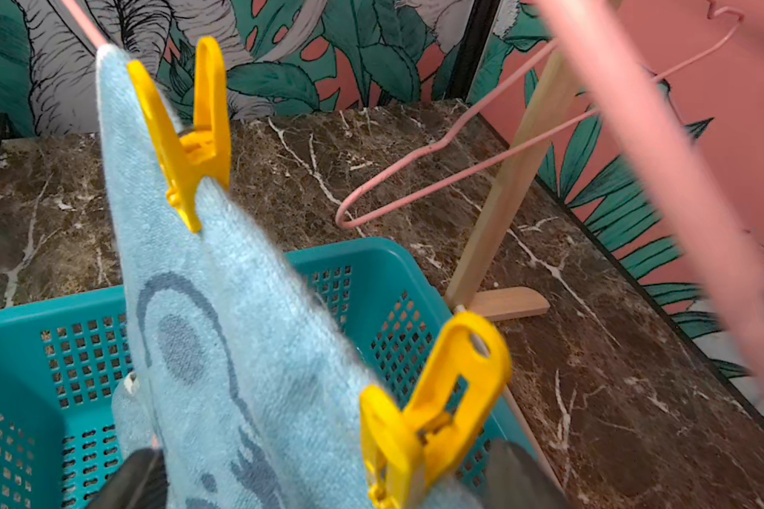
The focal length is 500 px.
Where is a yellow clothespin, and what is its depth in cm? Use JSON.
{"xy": [193, 157], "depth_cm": 14.4}
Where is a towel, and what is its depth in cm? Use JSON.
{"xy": [247, 382], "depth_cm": 13.9}
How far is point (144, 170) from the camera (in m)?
0.167
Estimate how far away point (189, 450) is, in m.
0.197
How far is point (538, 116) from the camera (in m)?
0.370
